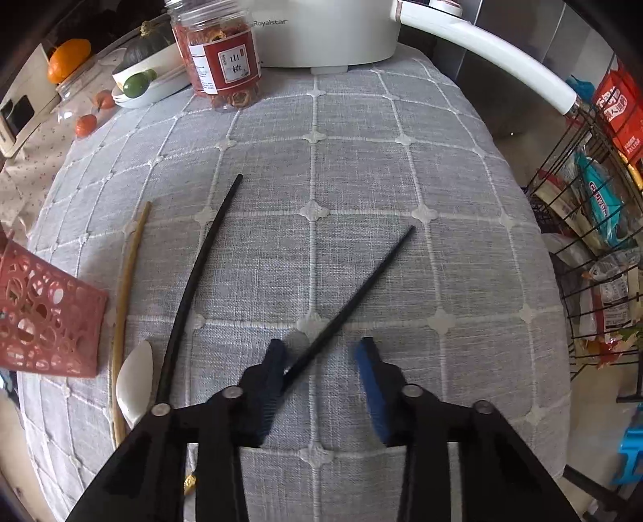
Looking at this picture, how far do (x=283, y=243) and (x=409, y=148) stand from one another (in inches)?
4.78

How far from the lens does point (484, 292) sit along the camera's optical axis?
13.0cm

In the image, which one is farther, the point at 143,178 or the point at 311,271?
the point at 143,178

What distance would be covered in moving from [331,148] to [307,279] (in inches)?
3.98

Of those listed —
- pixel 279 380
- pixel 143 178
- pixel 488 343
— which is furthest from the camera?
pixel 143 178

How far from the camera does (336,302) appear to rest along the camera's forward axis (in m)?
0.130

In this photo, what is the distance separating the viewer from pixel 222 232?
143 millimetres

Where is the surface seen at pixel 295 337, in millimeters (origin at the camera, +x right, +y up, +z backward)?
(-15, -28, -125)

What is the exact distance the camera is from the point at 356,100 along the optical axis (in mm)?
181

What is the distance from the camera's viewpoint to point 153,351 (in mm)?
120

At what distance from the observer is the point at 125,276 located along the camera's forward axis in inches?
5.19

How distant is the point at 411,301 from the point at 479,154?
0.153m

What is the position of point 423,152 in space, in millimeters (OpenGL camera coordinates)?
(77, 100, -161)

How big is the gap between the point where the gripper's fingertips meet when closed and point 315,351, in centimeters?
0.9

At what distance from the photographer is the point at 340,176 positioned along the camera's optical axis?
0.154m

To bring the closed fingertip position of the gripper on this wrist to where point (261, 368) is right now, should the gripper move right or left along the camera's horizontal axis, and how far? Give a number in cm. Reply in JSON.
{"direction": "left", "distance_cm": 2.6}

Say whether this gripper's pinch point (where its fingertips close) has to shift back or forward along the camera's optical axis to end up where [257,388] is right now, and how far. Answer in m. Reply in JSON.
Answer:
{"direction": "back", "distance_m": 0.048}

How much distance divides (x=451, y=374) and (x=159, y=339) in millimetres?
170

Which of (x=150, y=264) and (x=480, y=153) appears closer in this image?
(x=150, y=264)

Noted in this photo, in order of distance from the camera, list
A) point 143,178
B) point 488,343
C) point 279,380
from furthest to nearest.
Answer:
point 143,178 → point 488,343 → point 279,380

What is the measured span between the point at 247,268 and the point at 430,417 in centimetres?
11.6

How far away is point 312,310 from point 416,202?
9.7 cm

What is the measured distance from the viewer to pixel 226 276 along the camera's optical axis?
0.135 meters

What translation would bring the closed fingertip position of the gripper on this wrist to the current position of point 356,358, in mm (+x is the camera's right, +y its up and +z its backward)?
(15, -1, 13)

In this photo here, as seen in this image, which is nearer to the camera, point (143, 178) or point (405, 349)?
point (405, 349)

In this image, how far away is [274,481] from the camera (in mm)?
99

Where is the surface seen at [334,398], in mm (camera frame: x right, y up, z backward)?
(6, -58, -115)
